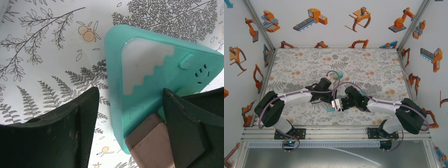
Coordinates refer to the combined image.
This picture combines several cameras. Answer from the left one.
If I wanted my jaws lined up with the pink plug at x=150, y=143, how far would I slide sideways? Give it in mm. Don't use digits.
right: seventeen millimetres
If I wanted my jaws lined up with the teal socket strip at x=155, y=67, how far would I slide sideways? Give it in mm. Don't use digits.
right: twenty millimetres
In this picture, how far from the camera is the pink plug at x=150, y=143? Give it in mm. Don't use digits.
one hundred thirty-one millimetres
